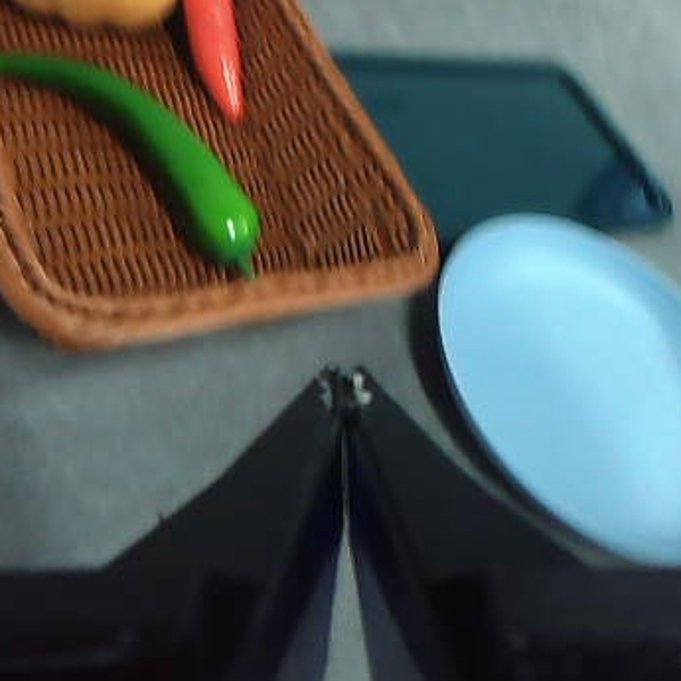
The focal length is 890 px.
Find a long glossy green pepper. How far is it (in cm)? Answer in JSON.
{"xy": [178, 156], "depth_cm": 40.2}
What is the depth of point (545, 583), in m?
0.056
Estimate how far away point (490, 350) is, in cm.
46.2
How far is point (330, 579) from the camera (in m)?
0.110
